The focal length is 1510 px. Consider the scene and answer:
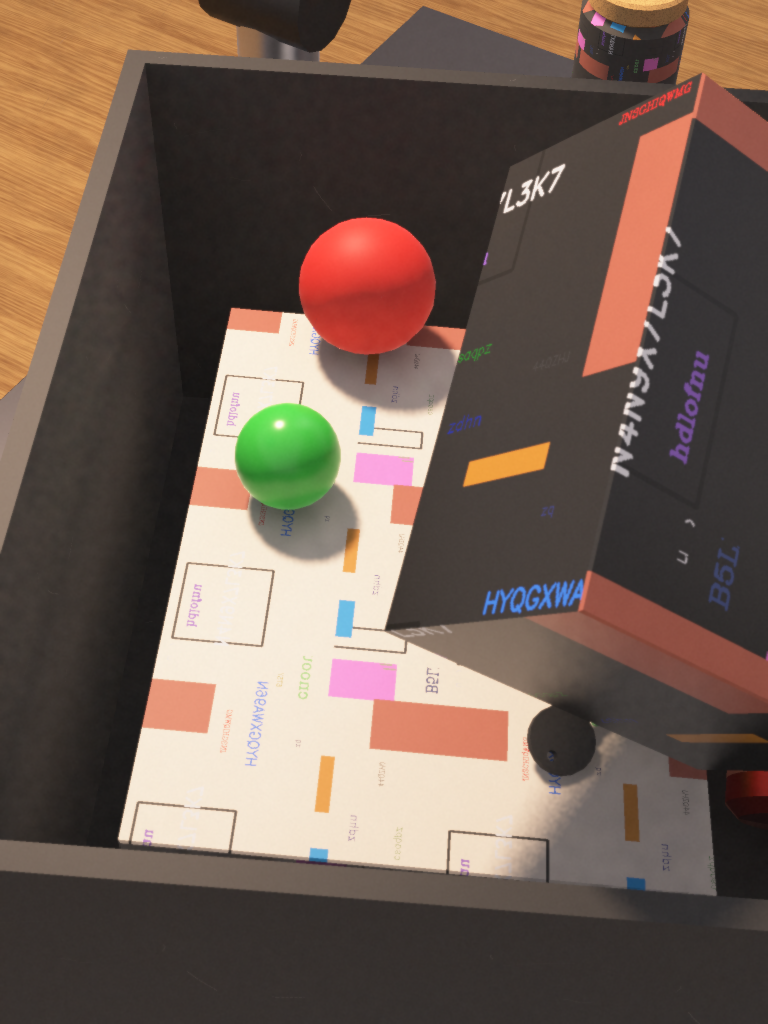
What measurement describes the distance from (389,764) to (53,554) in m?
0.152

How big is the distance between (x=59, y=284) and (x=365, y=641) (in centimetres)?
18.2

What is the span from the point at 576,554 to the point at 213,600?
0.690 ft

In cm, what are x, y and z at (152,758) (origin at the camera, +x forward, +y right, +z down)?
(53.4, -8.2, 8.7)

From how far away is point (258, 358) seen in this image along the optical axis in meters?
0.675

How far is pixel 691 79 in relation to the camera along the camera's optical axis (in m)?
0.457

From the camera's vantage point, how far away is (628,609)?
0.409m

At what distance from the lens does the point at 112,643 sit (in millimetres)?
699

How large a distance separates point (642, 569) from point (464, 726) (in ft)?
0.513

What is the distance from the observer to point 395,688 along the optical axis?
0.560 metres

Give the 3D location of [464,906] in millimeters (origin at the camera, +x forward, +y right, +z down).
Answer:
(428, 23, 112)

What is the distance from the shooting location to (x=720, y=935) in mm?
430

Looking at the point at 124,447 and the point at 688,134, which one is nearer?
the point at 688,134

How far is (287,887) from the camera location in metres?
0.430

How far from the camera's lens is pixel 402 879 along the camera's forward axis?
43.2cm

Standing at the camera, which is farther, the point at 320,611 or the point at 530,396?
the point at 320,611

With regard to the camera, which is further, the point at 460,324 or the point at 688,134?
the point at 460,324
